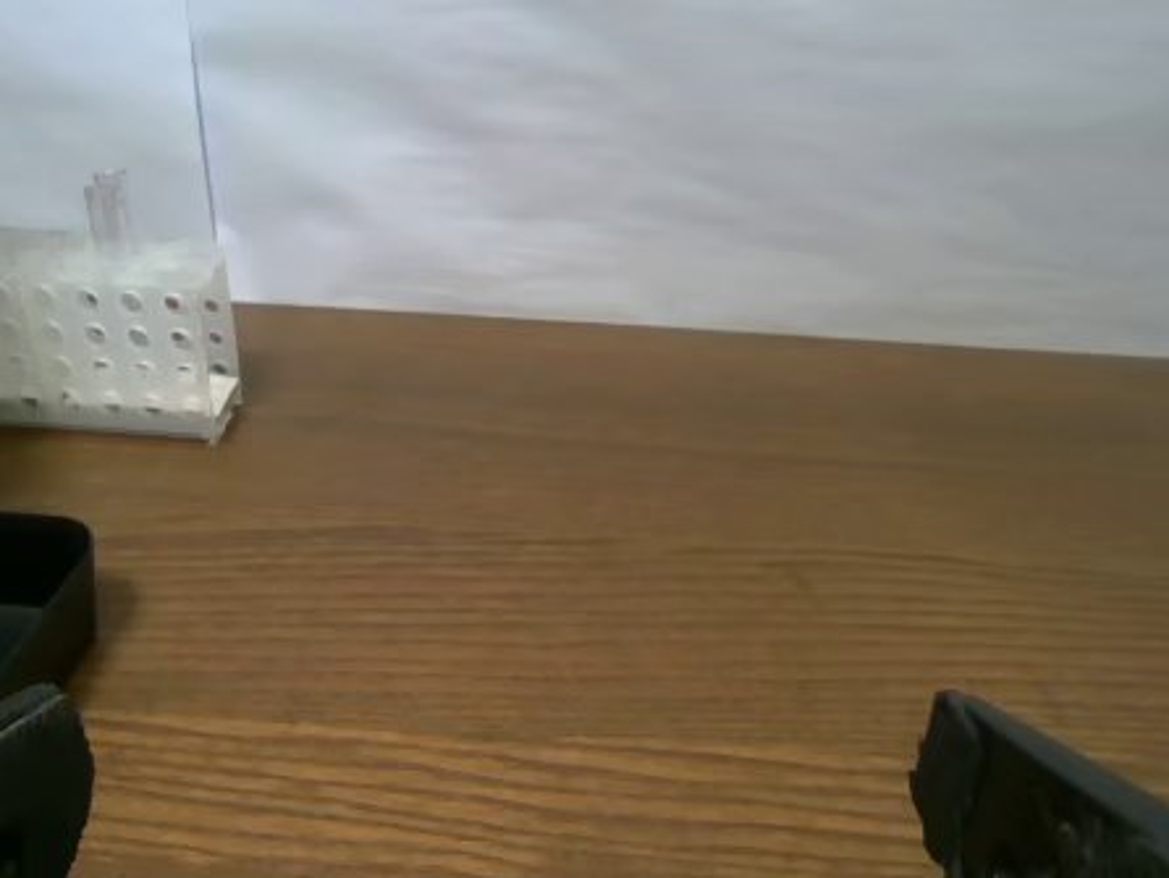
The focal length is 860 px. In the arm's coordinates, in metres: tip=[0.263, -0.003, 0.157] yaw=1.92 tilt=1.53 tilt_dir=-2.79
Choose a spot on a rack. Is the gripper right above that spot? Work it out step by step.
Rack: pixel (58, 342)
Going straight down, the gripper lands: below the picture
Offset right in the picture ≈ -0.231 m
Offset up in the picture ≈ 0.343 m
Picture right, in the arm's axes = (cos(yaw), sin(yaw)) = (cos(1.92), sin(1.92)) = (-0.342, 0.940)
Picture up, in the arm's axes = (-sin(yaw), cos(yaw)) = (-0.940, -0.342)
Move = offset right × picture right + offset up × picture up = -0.231 × (-0.342, 0.940) + 0.343 × (-0.940, -0.342) = (-0.243, -0.334) m
Goal = tip + move = (0.263, -0.003) + (-0.243, -0.334) = (0.020, -0.337) m
Length of the move = √((-0.243)² + (-0.334)²) = 0.413 m
Lined up (within 0.02 m)? 0.413 ≥ 0.02, so no
